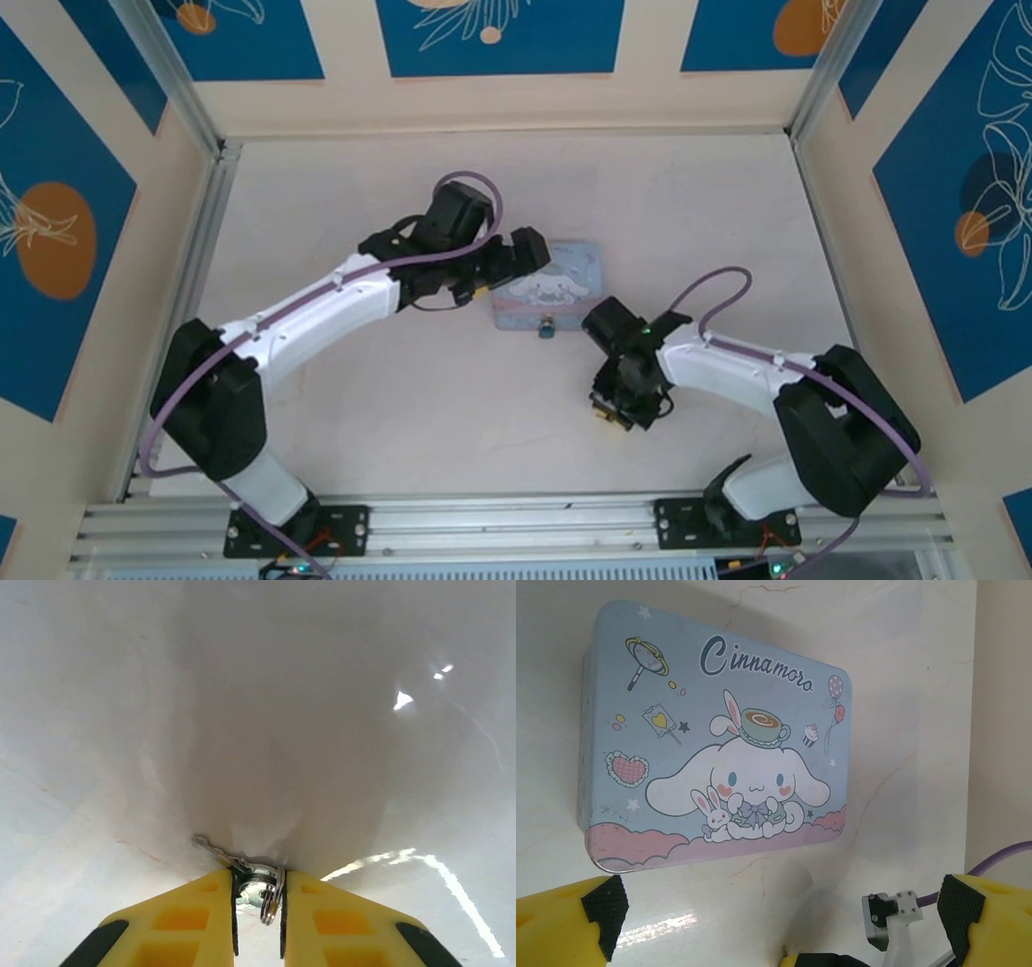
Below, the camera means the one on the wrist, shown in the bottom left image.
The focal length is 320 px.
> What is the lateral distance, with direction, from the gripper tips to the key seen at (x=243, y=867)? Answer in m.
0.005 meters to the left.
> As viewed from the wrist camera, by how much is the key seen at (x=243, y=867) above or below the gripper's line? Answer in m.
0.008 meters up.
